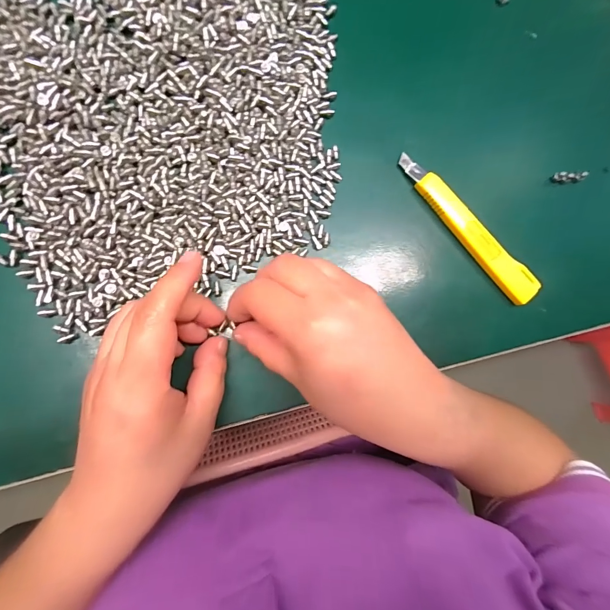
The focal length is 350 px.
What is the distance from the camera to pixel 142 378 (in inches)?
6.46

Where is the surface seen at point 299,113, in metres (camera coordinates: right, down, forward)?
(-0.004, -0.135, 0.244)

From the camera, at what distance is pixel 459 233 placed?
0.25 meters

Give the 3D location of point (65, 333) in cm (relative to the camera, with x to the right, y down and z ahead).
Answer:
(-14.9, 1.8, 21.7)

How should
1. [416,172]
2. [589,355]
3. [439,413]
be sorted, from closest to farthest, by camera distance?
[439,413] < [416,172] < [589,355]

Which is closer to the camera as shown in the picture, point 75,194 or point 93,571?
point 93,571

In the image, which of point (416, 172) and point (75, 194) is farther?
point (416, 172)

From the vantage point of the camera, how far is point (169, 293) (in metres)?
0.17

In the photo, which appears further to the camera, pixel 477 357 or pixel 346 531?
pixel 477 357

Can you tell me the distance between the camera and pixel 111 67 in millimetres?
231

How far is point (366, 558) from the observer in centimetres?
19.2

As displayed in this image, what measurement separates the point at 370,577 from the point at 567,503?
141mm

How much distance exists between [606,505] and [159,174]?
359 mm

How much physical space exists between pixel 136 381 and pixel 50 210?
13.5 centimetres

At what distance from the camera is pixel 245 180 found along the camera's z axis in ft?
0.77

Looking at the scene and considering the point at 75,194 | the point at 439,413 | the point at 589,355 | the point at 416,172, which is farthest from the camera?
the point at 589,355

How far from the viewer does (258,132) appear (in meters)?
0.24

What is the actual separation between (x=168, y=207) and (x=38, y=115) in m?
0.10

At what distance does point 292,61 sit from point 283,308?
18.4cm

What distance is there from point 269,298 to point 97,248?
0.12 m

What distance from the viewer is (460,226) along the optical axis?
0.25 metres

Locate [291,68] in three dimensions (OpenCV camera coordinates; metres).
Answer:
(-0.010, -0.166, 0.243)

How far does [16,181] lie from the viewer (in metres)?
0.22
